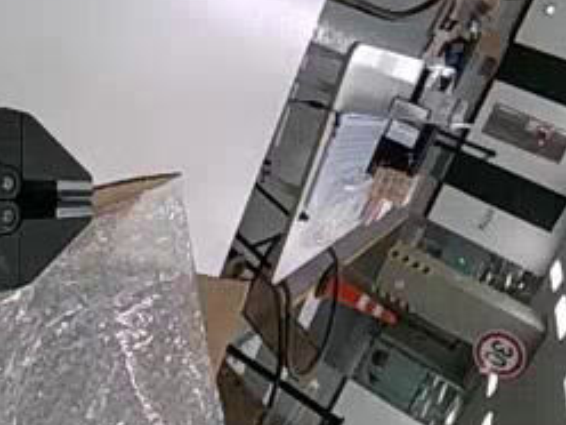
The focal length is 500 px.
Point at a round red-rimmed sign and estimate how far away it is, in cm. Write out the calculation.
Location: (500, 348)
Edge pixels: (499, 332), (499, 378)
Apparent span = 378 - 332 = 46 px
True span ~ 43.5 cm
Distance from the camera = focal length * true span / apparent span = 500 * 43.5 / 46 = 472.8 cm
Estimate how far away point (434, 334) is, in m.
10.92
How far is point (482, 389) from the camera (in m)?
9.12
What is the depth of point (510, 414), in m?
6.79
